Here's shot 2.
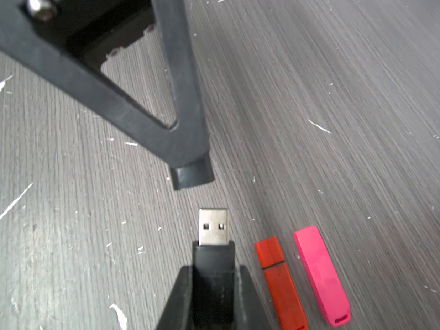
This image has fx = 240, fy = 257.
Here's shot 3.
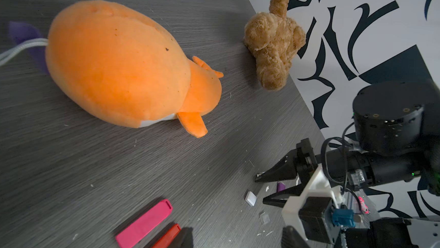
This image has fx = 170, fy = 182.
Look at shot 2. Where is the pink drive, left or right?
right
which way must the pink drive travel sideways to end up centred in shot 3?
right
